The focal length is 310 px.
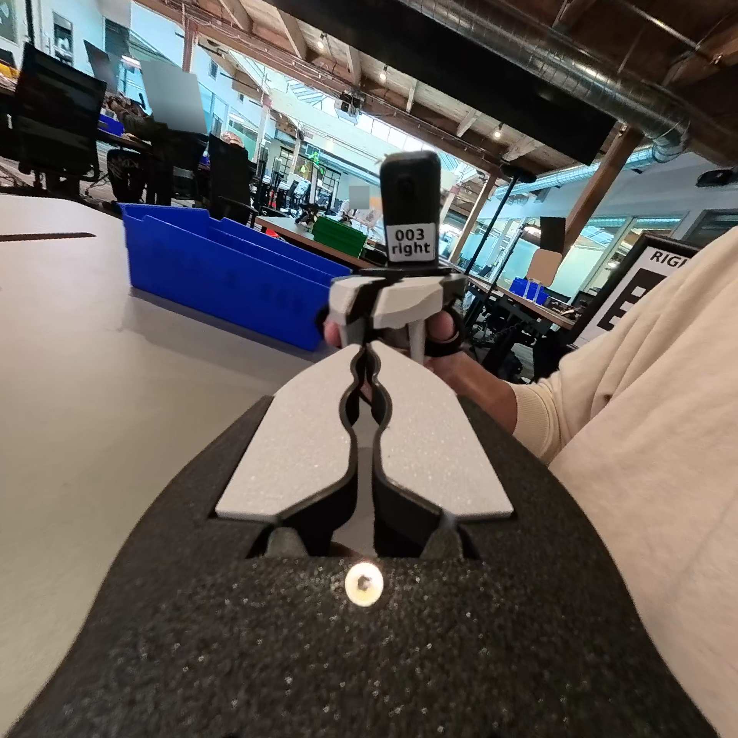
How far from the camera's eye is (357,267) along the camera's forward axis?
5.812 feet

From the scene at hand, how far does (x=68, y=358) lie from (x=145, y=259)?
18.9 cm

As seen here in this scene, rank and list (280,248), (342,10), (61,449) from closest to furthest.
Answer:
1. (61,449)
2. (280,248)
3. (342,10)

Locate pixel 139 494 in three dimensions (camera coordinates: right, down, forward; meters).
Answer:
(-0.144, 0.079, 0.194)

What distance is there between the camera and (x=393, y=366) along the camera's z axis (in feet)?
0.355

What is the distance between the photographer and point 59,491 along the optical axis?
179 millimetres

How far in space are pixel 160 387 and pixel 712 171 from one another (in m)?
5.370

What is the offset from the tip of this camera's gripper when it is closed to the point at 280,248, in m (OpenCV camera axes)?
(-0.166, -0.216, 0.438)

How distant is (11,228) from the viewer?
437 mm

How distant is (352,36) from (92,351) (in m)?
4.768

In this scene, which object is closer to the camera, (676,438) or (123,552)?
(123,552)

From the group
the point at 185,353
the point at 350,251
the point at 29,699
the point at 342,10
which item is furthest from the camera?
the point at 342,10

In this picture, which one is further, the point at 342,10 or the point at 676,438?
the point at 342,10

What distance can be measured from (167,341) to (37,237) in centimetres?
30.9

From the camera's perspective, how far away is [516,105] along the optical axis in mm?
3473

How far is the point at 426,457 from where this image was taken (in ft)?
0.246

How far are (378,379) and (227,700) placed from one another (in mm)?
78

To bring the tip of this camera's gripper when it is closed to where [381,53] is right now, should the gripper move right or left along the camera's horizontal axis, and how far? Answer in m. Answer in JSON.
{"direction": "right", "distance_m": 0.136}

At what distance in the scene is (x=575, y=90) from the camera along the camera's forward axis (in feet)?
9.711

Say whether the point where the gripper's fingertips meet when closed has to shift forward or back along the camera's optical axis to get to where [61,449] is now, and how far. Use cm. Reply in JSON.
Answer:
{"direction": "forward", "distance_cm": 5.6}

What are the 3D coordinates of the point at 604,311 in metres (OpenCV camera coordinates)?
(0.581, -0.142, 0.765)

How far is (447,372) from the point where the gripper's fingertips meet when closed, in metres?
0.183

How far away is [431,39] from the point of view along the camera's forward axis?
10.541 feet

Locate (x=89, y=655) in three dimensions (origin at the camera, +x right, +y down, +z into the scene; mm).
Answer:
(-40, 41, 45)

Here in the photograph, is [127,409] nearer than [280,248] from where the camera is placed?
Yes

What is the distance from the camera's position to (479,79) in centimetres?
336.1

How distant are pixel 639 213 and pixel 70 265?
5753mm
